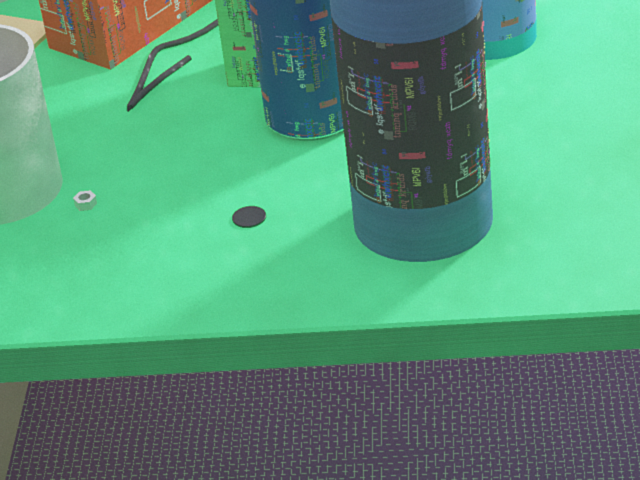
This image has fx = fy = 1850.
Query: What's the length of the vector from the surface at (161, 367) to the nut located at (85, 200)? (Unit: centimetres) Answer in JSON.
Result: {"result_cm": 15.3}
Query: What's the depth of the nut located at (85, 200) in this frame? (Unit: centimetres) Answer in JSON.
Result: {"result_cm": 121.0}
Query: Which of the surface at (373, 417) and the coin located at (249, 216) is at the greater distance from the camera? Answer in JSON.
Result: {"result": "surface at (373, 417)"}
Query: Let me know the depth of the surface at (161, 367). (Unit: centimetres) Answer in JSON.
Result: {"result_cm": 111.2}
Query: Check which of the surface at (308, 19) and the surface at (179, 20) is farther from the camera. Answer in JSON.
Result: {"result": "surface at (179, 20)"}
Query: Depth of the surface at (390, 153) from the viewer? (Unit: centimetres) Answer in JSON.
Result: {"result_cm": 108.9}
